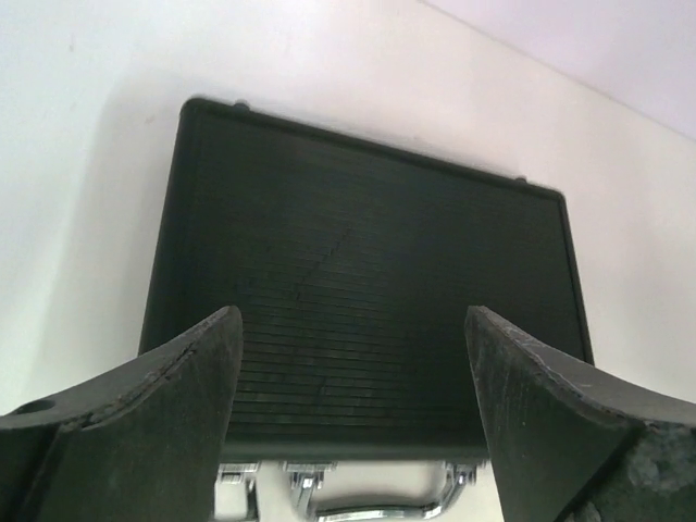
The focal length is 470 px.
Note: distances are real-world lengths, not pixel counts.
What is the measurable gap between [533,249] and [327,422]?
7.90 inches

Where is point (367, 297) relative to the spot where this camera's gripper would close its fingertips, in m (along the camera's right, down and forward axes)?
(0.009, 0.004, 0.130)

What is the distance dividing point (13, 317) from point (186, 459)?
0.22 meters

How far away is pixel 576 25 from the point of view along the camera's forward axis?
0.49 metres

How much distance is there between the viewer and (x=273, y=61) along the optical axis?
1.283 feet

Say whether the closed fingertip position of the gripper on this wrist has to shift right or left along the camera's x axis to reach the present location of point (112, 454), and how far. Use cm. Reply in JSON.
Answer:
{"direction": "left", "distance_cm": 3.8}

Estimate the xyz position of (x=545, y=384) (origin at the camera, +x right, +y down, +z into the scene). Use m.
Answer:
(0.037, 0.023, 0.087)

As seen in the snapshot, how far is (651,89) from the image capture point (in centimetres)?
54.8

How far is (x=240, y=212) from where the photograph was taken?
269mm

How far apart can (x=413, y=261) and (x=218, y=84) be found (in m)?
0.21

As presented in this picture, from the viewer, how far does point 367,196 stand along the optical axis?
0.995 ft

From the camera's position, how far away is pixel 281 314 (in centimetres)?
25.7

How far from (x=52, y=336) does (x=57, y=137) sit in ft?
0.43

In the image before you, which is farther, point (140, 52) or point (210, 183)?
point (140, 52)

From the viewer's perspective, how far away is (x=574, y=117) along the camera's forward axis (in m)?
0.53

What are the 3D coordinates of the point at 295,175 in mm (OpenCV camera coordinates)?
(-32, -53, 289)

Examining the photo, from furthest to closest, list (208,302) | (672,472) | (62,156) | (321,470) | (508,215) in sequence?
(508,215), (62,156), (321,470), (208,302), (672,472)

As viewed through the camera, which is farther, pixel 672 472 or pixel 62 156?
pixel 62 156

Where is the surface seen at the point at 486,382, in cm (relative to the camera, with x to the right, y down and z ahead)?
(3.8, 3.3, 12.7)

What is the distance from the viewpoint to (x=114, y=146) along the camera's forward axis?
31.8 cm

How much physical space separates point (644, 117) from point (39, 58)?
0.64m

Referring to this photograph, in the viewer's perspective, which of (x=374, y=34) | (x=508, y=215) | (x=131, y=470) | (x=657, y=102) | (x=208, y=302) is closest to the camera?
(x=131, y=470)

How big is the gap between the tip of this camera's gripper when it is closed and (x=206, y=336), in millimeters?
49

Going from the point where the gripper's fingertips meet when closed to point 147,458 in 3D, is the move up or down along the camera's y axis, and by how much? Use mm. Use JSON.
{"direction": "down", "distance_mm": 17}

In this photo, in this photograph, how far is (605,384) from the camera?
0.276ft

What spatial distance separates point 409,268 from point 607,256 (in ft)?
0.92
